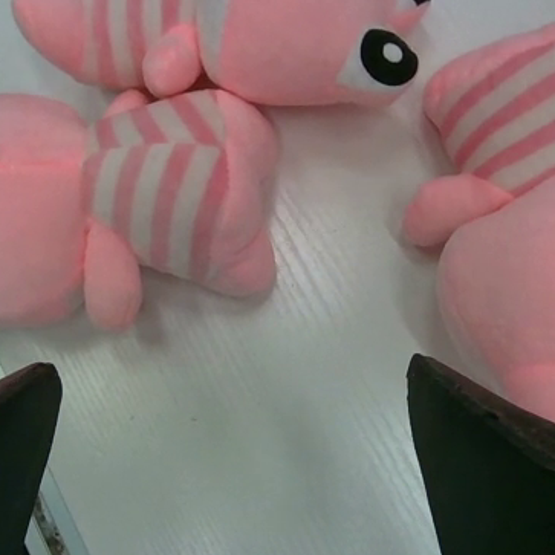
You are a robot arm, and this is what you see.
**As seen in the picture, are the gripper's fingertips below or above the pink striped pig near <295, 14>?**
below

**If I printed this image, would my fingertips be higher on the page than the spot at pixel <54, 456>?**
yes

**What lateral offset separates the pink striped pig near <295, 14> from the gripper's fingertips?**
right by 2.5 cm

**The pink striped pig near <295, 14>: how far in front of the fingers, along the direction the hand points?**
17.8 cm

